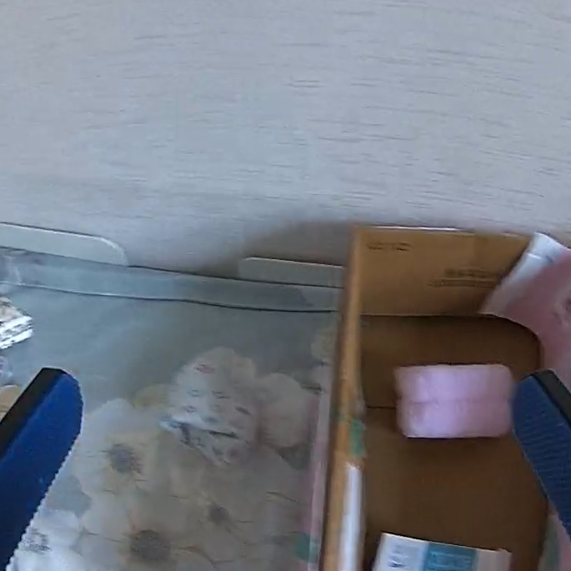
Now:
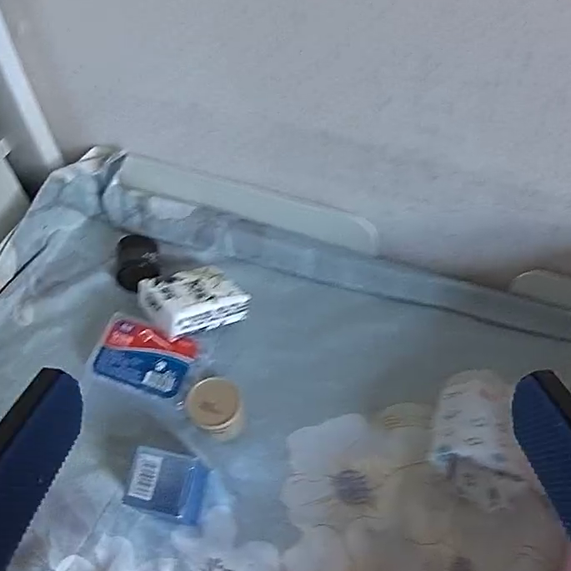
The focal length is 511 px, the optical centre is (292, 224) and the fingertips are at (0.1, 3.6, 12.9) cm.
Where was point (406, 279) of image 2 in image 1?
[151, 281]
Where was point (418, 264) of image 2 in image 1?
[159, 267]
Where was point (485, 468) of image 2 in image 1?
[203, 430]
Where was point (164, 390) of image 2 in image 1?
out of view
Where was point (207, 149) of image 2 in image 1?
out of view
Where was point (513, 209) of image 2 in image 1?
[208, 212]
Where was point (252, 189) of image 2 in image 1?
[26, 228]
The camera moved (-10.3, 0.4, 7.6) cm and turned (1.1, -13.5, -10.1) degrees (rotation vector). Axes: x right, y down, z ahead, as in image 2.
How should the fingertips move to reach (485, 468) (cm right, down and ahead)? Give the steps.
Same point in image 1: (203, 430)
Lens distortion: too large to triangulate
Depth by eye: about 22.3 cm
Right of the camera: about 9.7 cm
Down from the camera: about 12.2 cm
From the fingertips = (right, down, depth) - fingertips = (9.7, 12.2, 22.3) - (0.1, 3.6, 12.9) = (9.6, 8.6, 9.4) cm
Between the fingers? no
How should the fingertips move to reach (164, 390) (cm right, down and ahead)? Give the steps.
Same point in image 1: out of view, so can't triangulate
Depth by eye: about 29.1 cm
Right of the camera: about -7.7 cm
Down from the camera: about 10.0 cm
From the fingertips = (right, down, depth) - fingertips = (-7.7, 10.0, 29.1) - (0.1, 3.6, 12.9) = (-7.8, 6.4, 16.2) cm
Between the fingers? no
